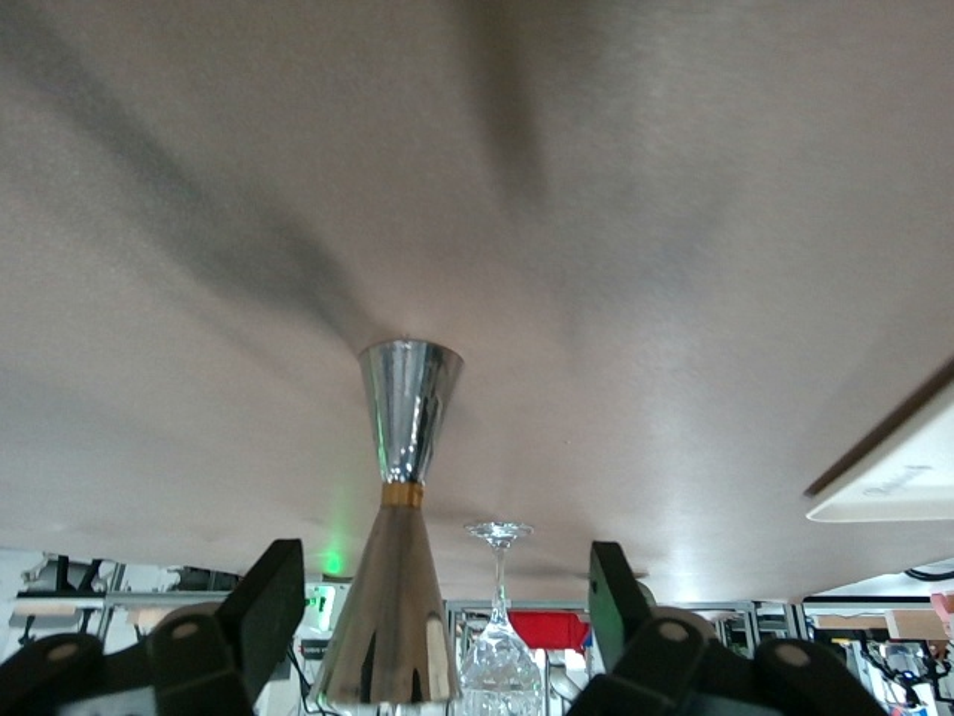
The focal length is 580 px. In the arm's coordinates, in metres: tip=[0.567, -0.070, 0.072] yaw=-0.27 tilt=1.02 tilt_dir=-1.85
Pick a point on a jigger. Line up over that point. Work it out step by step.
Jigger: pixel (400, 522)
Going straight down, the gripper lands at: (452, 329)
Error right in the image ≈ -0.017 m
Error up in the image ≈ -0.020 m
Image right, in the arm's axes = (cos(yaw), sin(yaw)) = (cos(-0.27), sin(-0.27)) = (0.964, -0.267)
Image up, in the arm's axes = (-sin(yaw), cos(yaw)) = (0.267, 0.964)
Move = error right × image right + error up × image up = -0.017 × (0.964, -0.267) + (-0.020) × (0.267, 0.964) = (-0.022, -0.015) m
Target = tip + move = (0.567, -0.070) + (-0.022, -0.015) = (0.545, -0.085) m
Distance to move = √((-0.022)² + (-0.015)²) = 0.027 m
Already lined up (within 0.02 m)? 0.027 ≥ 0.02, so no
